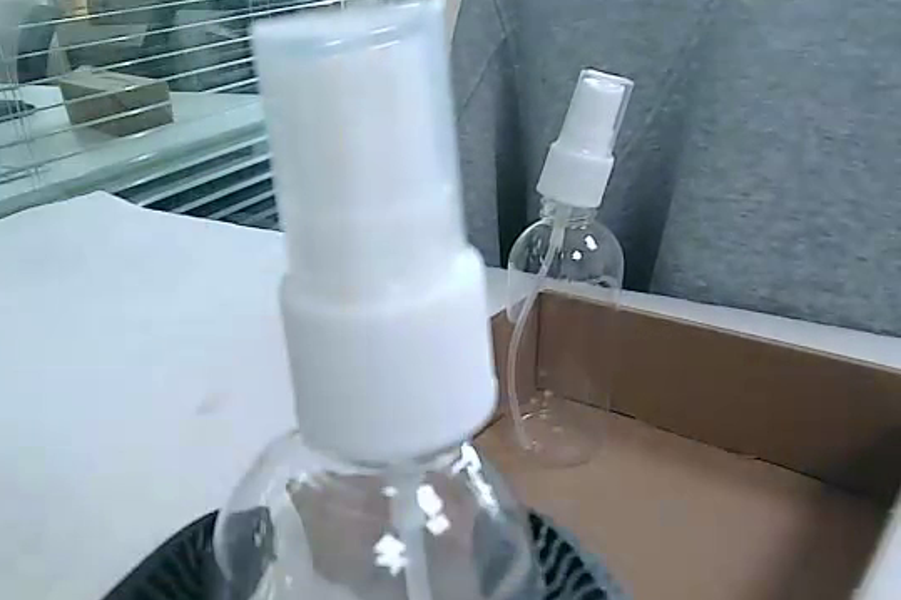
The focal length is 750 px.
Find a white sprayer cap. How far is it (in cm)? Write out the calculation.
Pixel: (579, 162)
Edge pixels: (562, 130), (612, 147)
Size in pixels = √((612 − 562)² + (147 − 130)²) = 53 px
Actual size ≈ 1.8 cm
Distance from the camera = focal length × actual size ÷ size in pixels = 750 × 1.8 ÷ 53 = 25.5 cm
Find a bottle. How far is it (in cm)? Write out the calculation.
Pixel: (569, 249)
Edge pixels: (557, 465), (573, 93)
Size in pixels = √((573 − 557)² + (465 − 93)²) = 372 px
Actual size ≈ 15.4 cm
Distance from the camera = focal length × actual size ÷ size in pixels = 750 × 15.4 ÷ 372 = 31.0 cm
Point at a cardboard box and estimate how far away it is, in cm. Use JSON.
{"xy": [739, 488], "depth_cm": 31.1}
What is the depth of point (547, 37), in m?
0.491
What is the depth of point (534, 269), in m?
0.297
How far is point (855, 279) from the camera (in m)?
0.400
